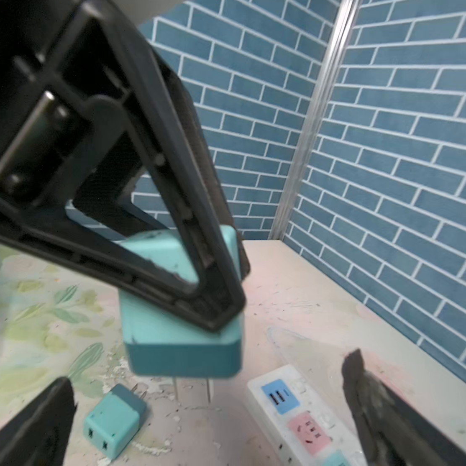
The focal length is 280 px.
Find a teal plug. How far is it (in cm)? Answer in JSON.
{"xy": [113, 421], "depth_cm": 26.4}
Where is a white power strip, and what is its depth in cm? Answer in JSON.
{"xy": [308, 435], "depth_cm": 29.7}
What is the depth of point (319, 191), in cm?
77.0
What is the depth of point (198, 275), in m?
0.096
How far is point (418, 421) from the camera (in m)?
0.069
